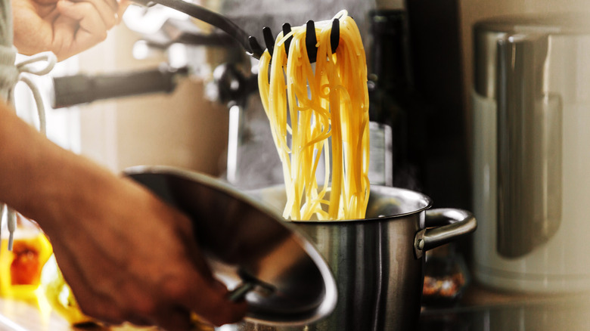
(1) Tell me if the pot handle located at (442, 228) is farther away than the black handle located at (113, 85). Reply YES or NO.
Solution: NO
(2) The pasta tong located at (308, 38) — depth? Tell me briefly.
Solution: Approximately 87.7 cm.
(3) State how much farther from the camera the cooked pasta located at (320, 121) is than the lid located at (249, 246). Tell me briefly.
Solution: Around 20.0 cm, I think.
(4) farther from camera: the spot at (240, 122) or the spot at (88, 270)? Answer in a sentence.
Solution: My answer is the spot at (240, 122).
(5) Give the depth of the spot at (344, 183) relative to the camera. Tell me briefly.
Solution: Around 95.6 cm.
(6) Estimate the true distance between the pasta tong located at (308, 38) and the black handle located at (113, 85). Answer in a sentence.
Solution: I get 43.6 cm.
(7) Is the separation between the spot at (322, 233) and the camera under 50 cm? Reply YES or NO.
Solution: NO
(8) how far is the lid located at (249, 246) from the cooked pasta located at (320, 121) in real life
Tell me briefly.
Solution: About 24.0 cm apart.
